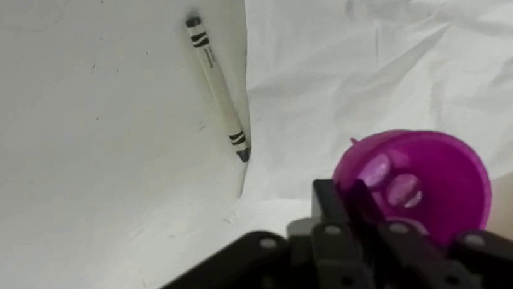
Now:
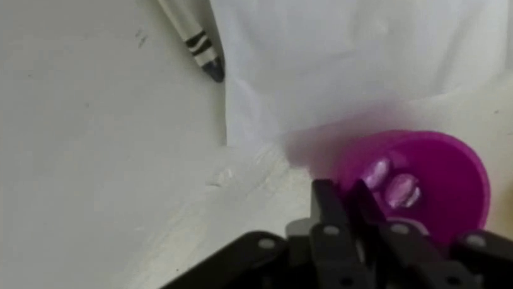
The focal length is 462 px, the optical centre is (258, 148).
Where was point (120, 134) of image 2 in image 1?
[174, 179]
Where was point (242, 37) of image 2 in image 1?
[265, 139]
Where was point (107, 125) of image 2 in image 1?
[167, 172]
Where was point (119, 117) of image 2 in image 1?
[176, 169]
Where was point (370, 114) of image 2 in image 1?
hidden
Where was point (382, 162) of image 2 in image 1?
moved
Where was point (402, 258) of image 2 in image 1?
on the gripper
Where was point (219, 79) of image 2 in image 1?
[244, 160]
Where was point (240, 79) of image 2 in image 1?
[258, 163]
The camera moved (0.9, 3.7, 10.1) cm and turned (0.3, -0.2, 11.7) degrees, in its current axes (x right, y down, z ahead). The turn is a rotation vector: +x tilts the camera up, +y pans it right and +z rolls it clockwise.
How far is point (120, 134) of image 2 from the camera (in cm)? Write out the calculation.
In image 1: (174, 179)
Lens distortion: small
Without the rotation = (174, 179) rotated by (-0.3, 0.2, -11.7) degrees = (184, 198)
Parallax in x = 184 - 120 = 64 px
Pixels from centre = 184 - 258 = -74 px
Depth = (focal length × move right - pixels from centre × move ahead) / parallax = (462 × 0.9 - (-74) × 10.1) / 64 = (415.8 - (-747.4)) / 64 = 1163.2 / 64 = 18.2 cm
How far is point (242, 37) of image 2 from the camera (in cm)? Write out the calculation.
In image 1: (265, 139)
Lens distortion: small
Without the rotation = (265, 139) rotated by (-0.3, 0.2, -11.7) degrees = (265, 140)
Parallax in y = 140 - 37 = 103 px
Pixels from centre = 140 - 148 = -8 px
Depth = (focal length × move down - pixels from centre × move ahead) / parallax = (462 × 3.7 - (-8) × 10.1) / 103 = (1709.4 - (-80.8)) / 103 = 1790.2 / 103 = 17.4 cm
